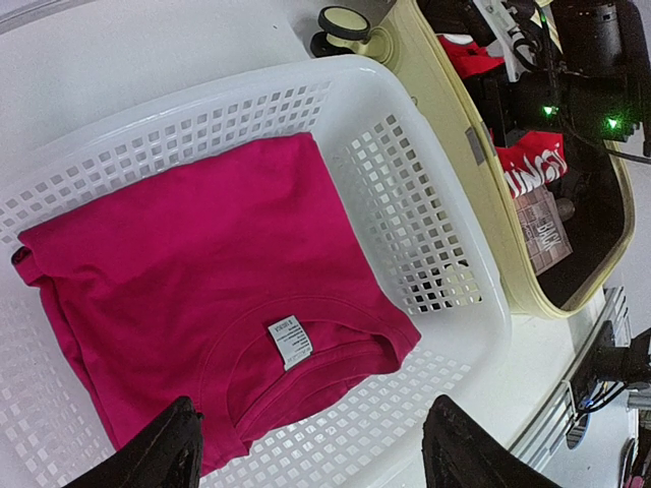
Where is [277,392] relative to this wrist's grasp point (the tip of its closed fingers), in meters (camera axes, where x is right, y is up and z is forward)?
(-0.028, -0.061, 0.145)

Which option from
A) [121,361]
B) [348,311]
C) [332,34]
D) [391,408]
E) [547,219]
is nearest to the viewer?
[121,361]

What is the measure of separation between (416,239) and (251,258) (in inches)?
5.20

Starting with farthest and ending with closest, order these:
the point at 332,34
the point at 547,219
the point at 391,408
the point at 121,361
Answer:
the point at 547,219, the point at 332,34, the point at 391,408, the point at 121,361

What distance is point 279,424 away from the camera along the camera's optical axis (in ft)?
0.777

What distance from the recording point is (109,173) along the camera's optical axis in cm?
18.0

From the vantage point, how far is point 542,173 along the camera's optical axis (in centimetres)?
37.8

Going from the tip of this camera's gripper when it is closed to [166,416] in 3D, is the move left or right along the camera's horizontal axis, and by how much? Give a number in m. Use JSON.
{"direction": "left", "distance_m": 0.038}

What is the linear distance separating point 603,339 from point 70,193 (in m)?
0.763

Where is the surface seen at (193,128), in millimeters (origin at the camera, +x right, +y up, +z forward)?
(-74, 67, 194)

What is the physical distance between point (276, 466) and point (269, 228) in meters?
0.176

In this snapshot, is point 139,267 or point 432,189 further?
point 432,189

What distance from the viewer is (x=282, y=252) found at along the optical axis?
26.4 cm

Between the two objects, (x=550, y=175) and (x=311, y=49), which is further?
(x=550, y=175)

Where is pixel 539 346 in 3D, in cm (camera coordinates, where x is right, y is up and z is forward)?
(31.9, -15.4, 41.2)

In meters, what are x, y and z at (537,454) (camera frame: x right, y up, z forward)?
(0.323, -0.317, 0.369)

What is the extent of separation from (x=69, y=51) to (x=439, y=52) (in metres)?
0.345

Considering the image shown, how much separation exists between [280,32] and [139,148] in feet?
0.793

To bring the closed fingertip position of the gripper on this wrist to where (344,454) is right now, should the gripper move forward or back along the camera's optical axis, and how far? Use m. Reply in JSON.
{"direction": "forward", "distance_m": 0.110}

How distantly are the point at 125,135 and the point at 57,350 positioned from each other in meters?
0.175

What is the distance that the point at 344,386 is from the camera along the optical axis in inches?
10.19

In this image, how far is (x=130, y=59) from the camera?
266 mm

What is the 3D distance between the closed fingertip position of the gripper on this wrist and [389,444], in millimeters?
143

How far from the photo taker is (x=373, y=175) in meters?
0.286

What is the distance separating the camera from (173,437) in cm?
7.4

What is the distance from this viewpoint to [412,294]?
11.73 inches
